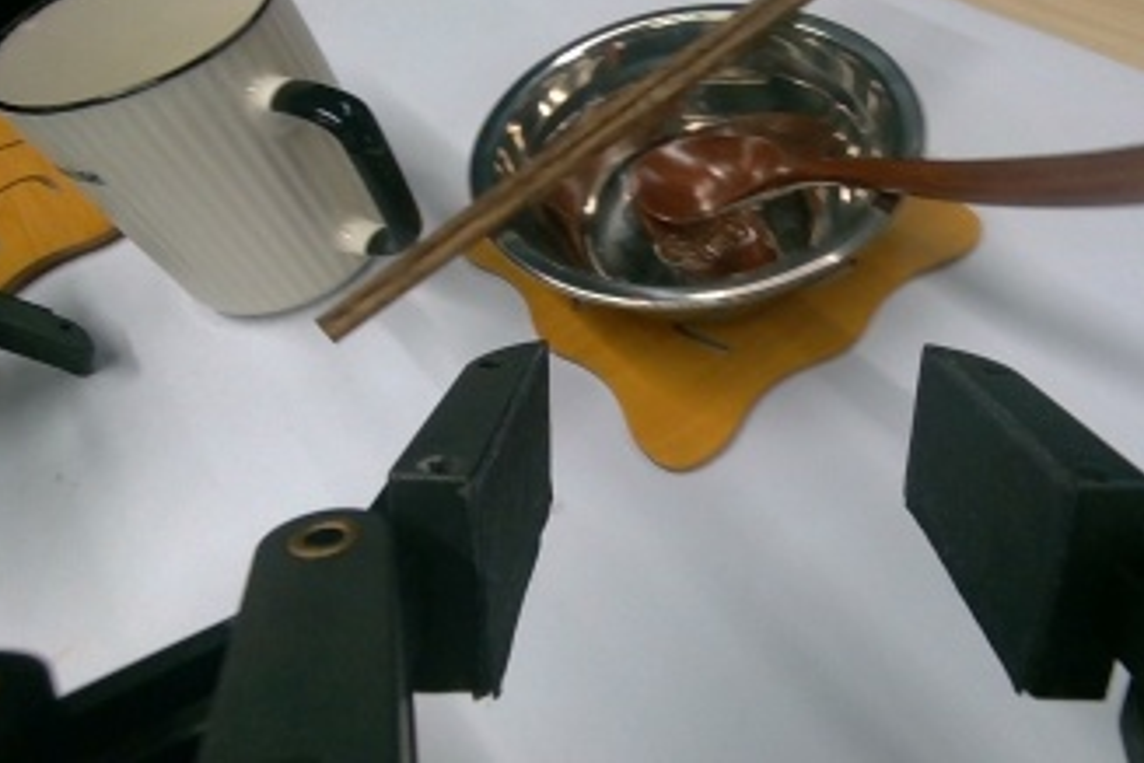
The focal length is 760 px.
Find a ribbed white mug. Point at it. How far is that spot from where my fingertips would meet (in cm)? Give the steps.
Where the fingertips would meet: at (717, 387), depth ≈ 11.2 cm
Ribbed white mug: at (180, 148), depth ≈ 21.5 cm
Ahead = object depth - fingertip depth = 21.5 - 11.2 = 10.3 cm
Right of the fingertips ≈ -14.5 cm
Down from the fingertips ≈ -6.2 cm
Total distance = √(ahead² + right² + down²) = √(10.3² + (-14.5)² + (-6.2)²) = 18.8 cm
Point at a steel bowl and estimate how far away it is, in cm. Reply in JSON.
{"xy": [704, 117], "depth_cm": 27.9}
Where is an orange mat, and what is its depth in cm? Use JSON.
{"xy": [704, 386], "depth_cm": 23.2}
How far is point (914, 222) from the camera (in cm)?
26.1
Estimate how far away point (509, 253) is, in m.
0.211
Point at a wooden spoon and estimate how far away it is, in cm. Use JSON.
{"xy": [967, 173], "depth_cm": 18.5}
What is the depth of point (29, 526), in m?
0.242
